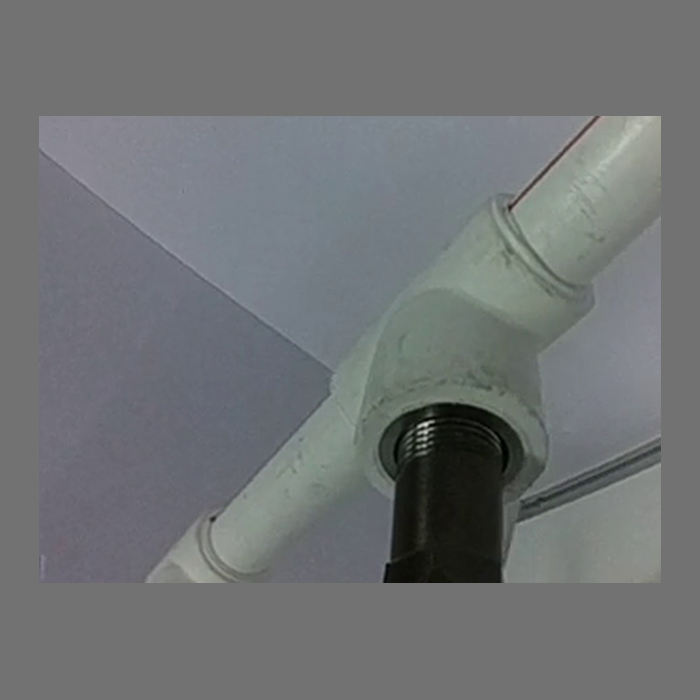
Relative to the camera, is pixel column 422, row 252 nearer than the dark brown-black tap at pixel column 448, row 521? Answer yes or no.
no

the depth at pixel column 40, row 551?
52.9 centimetres

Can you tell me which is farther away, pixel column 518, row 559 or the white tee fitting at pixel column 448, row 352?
pixel column 518, row 559

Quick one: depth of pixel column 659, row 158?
10.7 centimetres

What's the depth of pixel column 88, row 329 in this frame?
65.0 centimetres

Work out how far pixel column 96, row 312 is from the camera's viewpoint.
66.3 centimetres

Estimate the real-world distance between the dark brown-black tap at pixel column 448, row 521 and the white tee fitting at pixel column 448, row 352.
3.4 centimetres

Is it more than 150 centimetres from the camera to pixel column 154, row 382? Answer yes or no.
no

